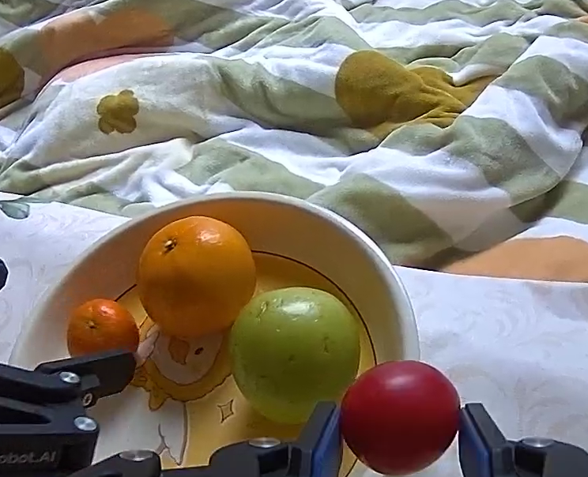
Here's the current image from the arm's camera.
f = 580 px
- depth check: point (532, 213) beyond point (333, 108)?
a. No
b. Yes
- a. No
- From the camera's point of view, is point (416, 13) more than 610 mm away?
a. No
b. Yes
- b. Yes
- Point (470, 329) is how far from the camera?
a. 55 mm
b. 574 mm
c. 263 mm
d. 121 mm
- c. 263 mm
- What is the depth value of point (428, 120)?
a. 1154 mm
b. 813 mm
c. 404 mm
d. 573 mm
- d. 573 mm
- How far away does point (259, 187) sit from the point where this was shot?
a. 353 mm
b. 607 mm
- b. 607 mm
